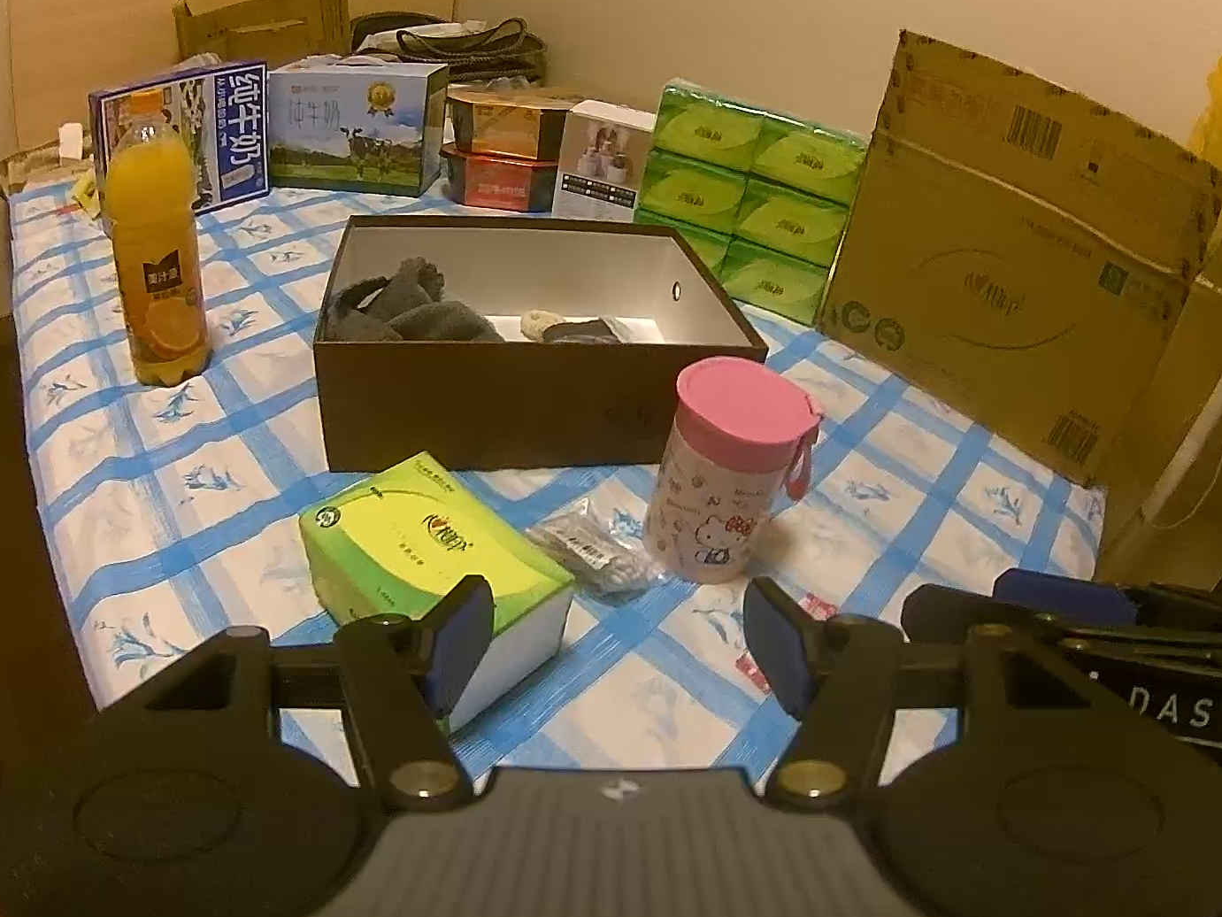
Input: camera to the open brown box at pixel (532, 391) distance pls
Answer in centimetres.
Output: 47 centimetres
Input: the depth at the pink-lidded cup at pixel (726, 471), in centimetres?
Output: 41 centimetres
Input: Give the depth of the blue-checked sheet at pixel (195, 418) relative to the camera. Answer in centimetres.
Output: 50 centimetres
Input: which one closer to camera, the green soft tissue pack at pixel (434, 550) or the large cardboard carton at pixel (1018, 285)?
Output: the green soft tissue pack
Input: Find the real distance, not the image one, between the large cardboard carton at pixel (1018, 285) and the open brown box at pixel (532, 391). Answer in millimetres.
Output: 527 millimetres
